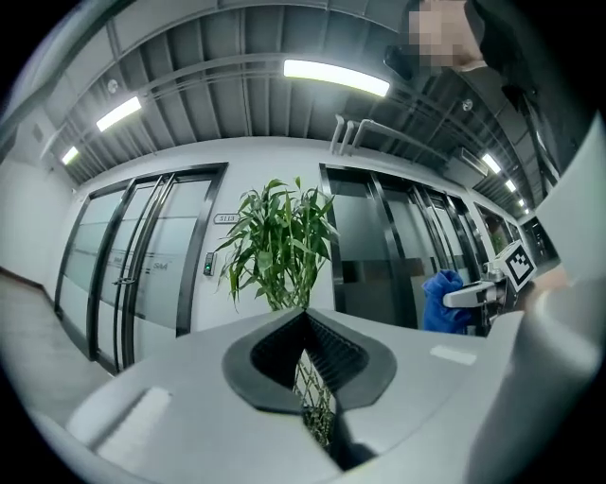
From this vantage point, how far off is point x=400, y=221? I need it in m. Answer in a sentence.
It's 1.56 m away.
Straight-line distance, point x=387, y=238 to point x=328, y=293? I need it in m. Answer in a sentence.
I get 0.89 m.
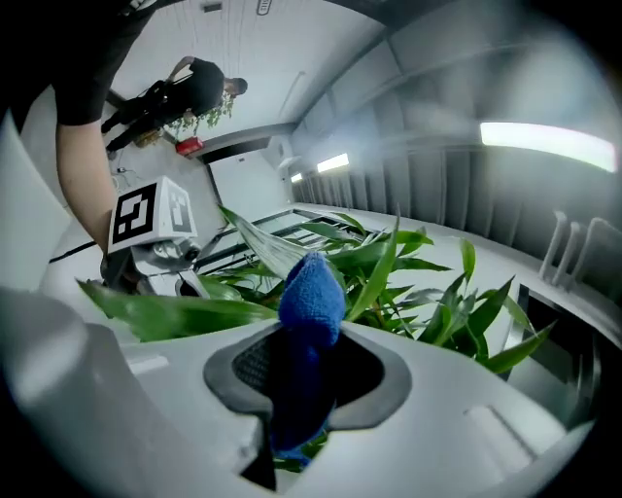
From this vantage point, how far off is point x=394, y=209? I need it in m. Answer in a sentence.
It's 2.19 m away.
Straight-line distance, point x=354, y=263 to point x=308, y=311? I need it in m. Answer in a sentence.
I get 0.20 m.
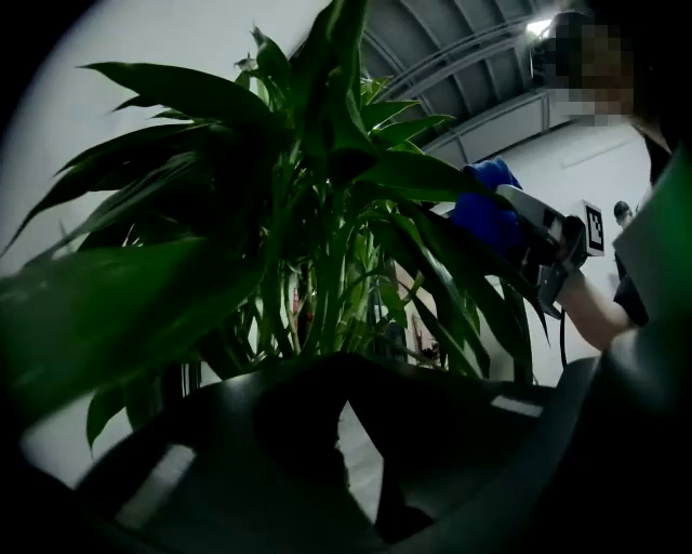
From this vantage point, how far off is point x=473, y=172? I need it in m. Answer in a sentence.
It's 0.14 m away.
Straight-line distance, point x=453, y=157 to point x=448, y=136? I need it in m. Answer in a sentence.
I get 0.29 m.
